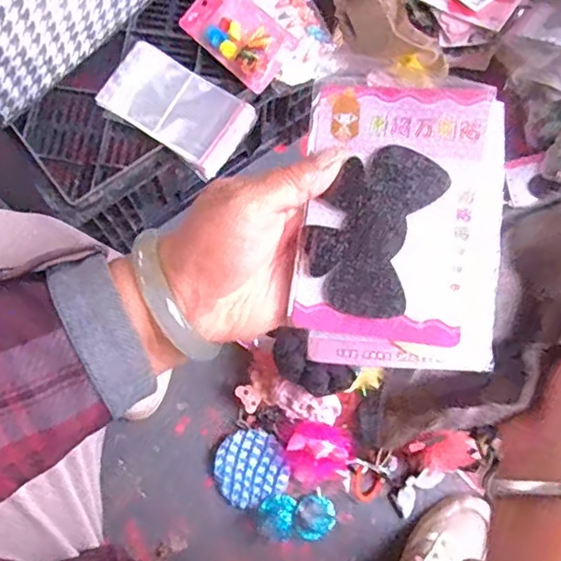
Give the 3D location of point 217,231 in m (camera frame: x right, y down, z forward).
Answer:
(-0.029, -0.023, 0.271)

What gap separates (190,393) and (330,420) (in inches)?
7.78

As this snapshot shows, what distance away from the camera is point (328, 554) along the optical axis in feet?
2.47

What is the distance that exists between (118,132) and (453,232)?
0.50 meters

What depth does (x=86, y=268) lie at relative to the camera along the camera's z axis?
28.3cm

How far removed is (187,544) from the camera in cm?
74.5

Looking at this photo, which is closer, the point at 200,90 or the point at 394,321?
the point at 394,321

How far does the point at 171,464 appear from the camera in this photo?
77.1 cm

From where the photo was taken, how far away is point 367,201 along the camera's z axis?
11.43 inches

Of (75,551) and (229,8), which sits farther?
(229,8)

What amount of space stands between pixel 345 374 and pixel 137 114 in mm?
390

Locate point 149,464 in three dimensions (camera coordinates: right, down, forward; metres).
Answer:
(-0.173, 0.244, 0.765)

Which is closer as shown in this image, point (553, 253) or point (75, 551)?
point (553, 253)

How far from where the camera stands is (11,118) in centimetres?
65.6

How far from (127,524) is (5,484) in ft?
1.61

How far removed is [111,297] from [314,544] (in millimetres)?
595

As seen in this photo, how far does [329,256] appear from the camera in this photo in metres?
0.29

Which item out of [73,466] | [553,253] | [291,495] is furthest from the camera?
[291,495]

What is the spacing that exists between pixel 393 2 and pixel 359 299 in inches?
22.70

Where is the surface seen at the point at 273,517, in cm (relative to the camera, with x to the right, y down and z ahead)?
(-0.8, 29.9, 72.9)

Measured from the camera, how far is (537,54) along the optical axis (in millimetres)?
807

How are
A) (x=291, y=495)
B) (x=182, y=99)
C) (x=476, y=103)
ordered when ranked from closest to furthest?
(x=476, y=103) < (x=182, y=99) < (x=291, y=495)

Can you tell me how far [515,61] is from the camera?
83.3cm
